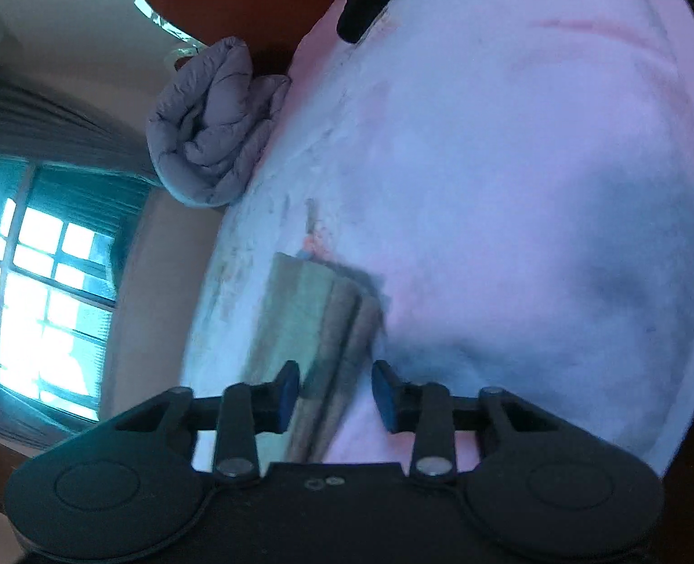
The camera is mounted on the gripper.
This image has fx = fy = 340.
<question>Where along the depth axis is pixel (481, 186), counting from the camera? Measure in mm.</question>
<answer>119 mm, roughly.</answer>
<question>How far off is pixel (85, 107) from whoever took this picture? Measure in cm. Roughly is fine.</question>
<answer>It's 129 cm away.</answer>
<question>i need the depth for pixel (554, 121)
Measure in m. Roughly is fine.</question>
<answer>Looks like 0.09 m.</answer>
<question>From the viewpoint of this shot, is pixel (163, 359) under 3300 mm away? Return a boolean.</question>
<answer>true</answer>
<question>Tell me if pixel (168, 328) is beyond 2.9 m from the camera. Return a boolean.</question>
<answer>false</answer>
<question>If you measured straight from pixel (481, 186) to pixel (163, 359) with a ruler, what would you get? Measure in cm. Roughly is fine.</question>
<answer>roughly 195 cm</answer>
